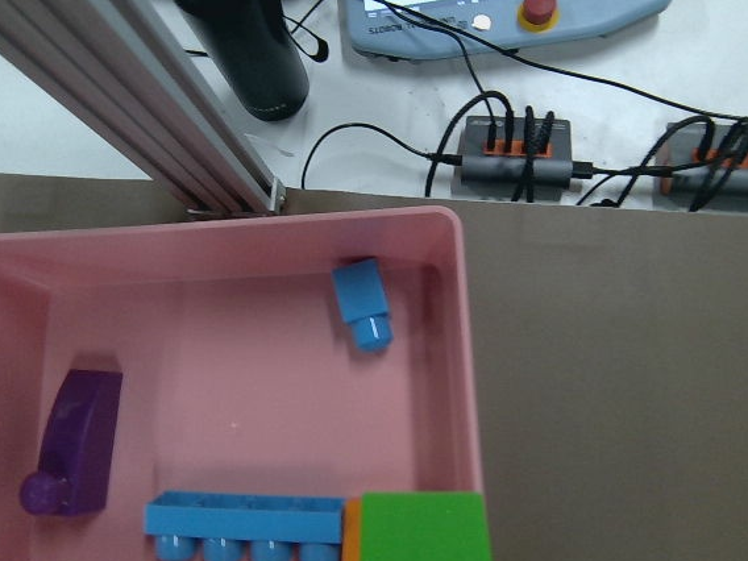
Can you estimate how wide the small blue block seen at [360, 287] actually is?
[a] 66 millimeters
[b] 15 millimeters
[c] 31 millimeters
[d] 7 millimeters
c
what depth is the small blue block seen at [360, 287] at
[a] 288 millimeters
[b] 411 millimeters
b
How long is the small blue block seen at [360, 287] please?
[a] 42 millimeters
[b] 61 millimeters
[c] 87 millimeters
b
